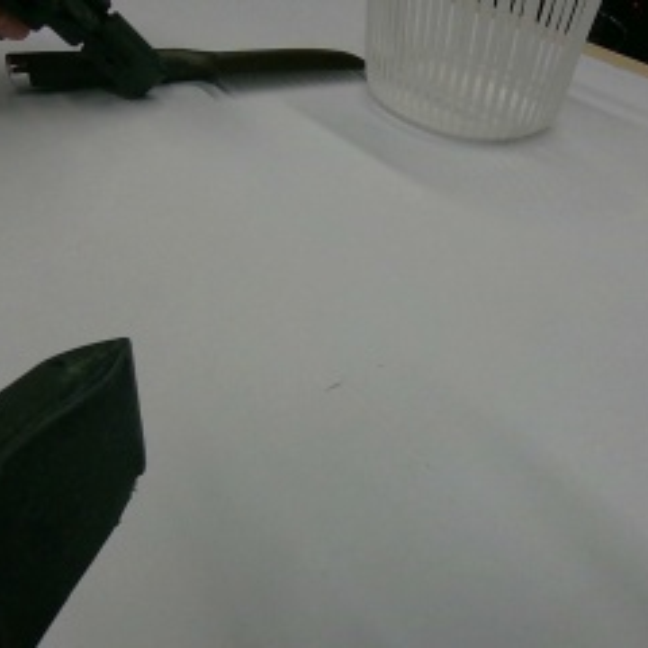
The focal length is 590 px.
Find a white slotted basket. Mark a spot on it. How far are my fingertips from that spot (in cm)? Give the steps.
Where the fingertips would meet: pixel (420, 357), depth ≈ 11.2 cm
White slotted basket: pixel (473, 60), depth ≈ 30.6 cm
Ahead = object depth − fingertip depth = 30.6 − 11.2 = 19.4 cm
Right of the fingertips ≈ 4.3 cm
Down from the fingertips ≈ -14.4 cm
Distance = √(ahead² + right² + down²) = √(19.4² + 4.3² + (-14.4)²) = 24.5 cm
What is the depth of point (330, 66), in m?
0.397
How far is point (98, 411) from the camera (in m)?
0.074
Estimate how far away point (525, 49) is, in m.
0.303
